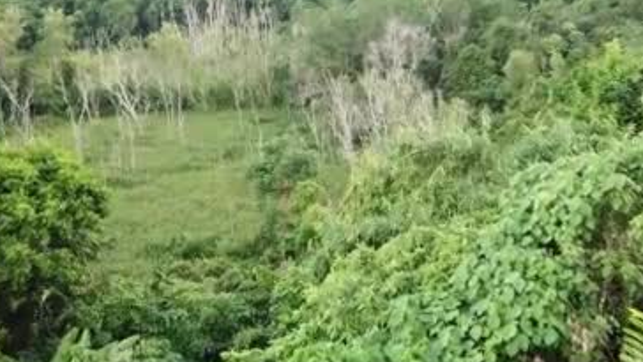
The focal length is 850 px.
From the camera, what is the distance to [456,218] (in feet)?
20.3

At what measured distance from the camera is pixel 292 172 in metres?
20.4

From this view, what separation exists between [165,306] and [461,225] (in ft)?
18.3

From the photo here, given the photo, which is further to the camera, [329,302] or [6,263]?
[6,263]

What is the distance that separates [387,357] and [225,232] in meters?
14.0

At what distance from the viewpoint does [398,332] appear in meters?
4.33

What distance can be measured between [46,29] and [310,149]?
12.6 meters

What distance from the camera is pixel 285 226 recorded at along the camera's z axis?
1716cm

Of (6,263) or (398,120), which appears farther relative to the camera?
(398,120)

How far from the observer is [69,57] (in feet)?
97.2

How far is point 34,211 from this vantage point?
9.96 metres

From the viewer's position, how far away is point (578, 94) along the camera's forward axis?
9327 millimetres

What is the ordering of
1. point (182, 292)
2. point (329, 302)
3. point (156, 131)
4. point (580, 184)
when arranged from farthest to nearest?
point (156, 131) → point (182, 292) → point (329, 302) → point (580, 184)

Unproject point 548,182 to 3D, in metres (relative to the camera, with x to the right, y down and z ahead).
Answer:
(1.27, 0.01, 4.70)

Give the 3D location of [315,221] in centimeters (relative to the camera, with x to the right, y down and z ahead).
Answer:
(-9, 65, 1369)

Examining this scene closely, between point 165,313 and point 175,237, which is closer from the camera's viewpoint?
point 165,313

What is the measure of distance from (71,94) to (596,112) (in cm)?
2435

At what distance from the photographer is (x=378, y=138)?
20.9 m

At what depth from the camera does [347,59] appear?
28.6 metres

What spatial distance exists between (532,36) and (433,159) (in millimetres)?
17256

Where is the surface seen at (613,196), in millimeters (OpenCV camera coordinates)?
(1518, 83, 4335)

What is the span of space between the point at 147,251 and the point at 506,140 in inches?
341

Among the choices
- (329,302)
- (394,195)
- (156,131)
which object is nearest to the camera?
(329,302)
